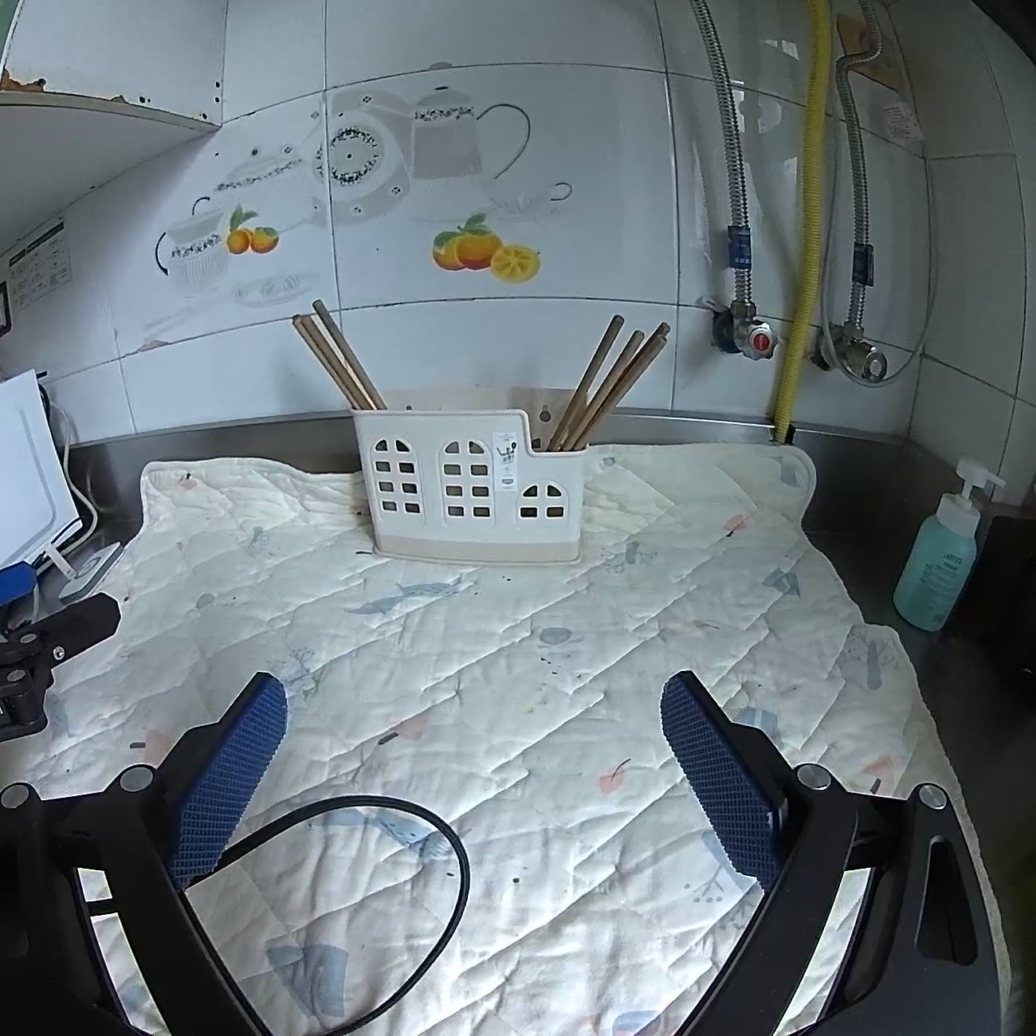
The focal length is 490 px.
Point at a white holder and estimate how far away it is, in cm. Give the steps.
Position in the image: (456, 484)
Edges: (366, 486), (582, 486)
Apparent size = 582 - 366 = 216 px
True size ≈ 18.7 cm
Depth = focal length × true size / apparent size = 490 × 18.7 / 216 = 42.4 cm
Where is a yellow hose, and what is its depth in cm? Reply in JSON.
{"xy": [788, 401], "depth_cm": 40.8}
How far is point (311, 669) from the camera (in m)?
0.333
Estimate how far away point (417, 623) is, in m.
0.373
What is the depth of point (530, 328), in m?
0.435
